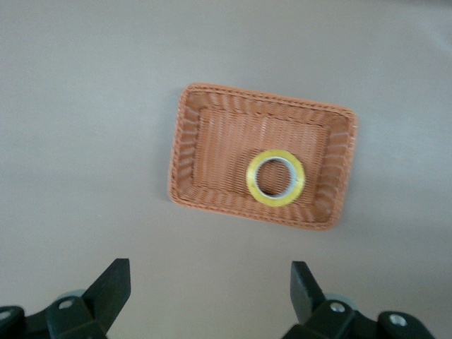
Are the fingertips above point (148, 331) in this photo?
Yes.
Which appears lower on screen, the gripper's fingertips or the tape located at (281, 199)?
The gripper's fingertips.
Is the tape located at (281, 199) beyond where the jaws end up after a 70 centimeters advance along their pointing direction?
No.
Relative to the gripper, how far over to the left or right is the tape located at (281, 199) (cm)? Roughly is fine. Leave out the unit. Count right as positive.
+12
